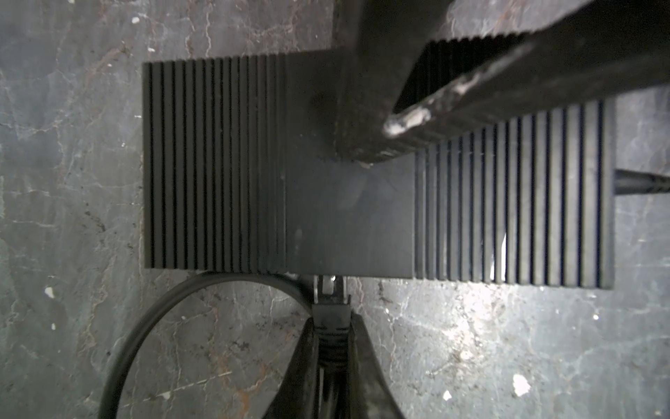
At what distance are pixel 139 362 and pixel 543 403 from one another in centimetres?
17.4

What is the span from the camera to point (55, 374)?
0.119m

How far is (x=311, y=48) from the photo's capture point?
0.099m

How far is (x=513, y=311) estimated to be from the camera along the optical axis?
0.295ft

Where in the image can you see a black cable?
(145, 326)

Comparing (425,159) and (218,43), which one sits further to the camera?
(218,43)

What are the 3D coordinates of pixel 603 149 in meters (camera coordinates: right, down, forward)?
(0.078, -0.013, 0.068)

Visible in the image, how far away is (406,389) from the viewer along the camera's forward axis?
96mm

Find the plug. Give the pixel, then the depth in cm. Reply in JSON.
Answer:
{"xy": [330, 308], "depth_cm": 8.2}

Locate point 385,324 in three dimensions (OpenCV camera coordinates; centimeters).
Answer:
(2.1, 4.8, 9.6)

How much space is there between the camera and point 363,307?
0.319 feet

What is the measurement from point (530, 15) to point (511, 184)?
0.218 ft

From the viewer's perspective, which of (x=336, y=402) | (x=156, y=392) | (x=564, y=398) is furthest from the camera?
(x=156, y=392)

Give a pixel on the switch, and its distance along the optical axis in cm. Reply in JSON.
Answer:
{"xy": [217, 163], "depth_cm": 8.0}

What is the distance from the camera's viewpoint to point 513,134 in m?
0.070

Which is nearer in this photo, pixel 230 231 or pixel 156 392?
pixel 230 231

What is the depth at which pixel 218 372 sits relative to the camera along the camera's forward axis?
10.7 centimetres

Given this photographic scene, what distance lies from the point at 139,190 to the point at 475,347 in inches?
6.30

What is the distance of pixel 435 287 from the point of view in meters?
0.094

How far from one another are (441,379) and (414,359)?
12 millimetres
